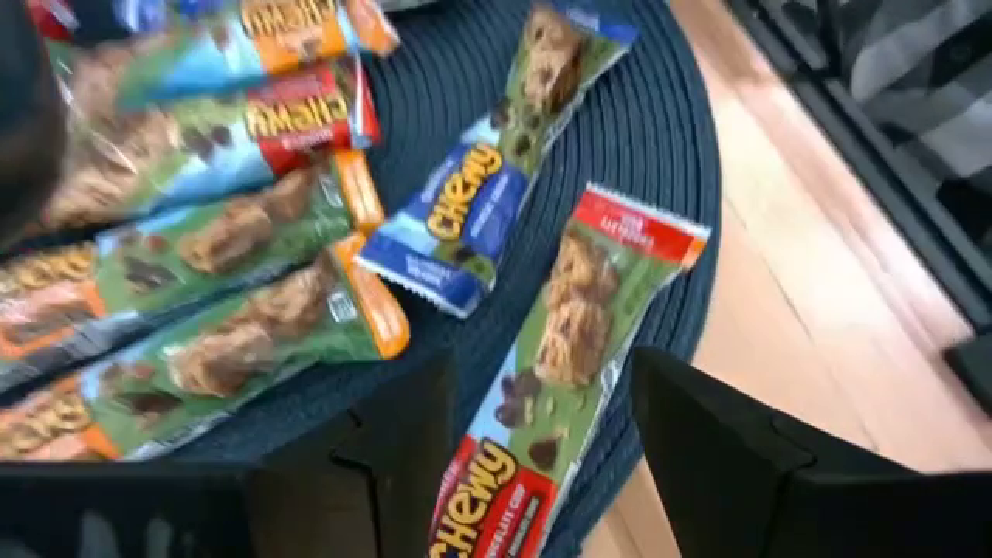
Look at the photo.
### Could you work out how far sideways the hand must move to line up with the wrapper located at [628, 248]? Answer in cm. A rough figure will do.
3 centimeters right

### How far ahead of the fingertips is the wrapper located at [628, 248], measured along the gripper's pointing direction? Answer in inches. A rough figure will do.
about 2 inches

